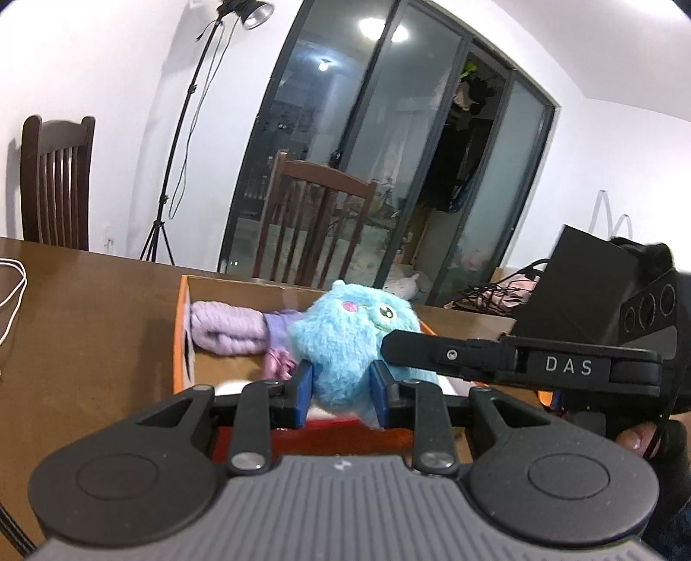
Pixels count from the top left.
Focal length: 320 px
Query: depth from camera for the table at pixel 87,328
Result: It's about 0.288 m away.
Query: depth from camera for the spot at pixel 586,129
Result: It's about 2.210 m away.
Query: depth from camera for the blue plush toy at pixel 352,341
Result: It's about 0.150 m away.
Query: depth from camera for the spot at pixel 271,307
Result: It's about 0.415 m away.
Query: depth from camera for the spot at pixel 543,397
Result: It's about 0.486 m away.
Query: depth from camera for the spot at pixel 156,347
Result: It's about 0.319 m away.
